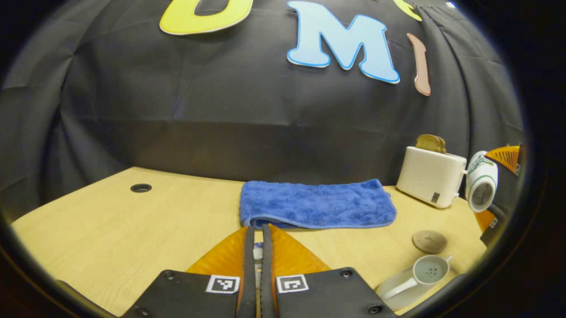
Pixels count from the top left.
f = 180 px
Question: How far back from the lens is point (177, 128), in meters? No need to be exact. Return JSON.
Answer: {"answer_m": 0.47}

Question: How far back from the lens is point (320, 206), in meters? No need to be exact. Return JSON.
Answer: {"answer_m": 0.36}

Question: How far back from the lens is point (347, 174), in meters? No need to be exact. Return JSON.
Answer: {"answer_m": 0.58}

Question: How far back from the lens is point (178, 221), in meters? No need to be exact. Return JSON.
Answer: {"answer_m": 0.27}

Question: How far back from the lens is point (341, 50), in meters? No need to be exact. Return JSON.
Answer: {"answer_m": 0.46}

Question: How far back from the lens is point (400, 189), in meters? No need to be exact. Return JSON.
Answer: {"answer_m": 0.55}

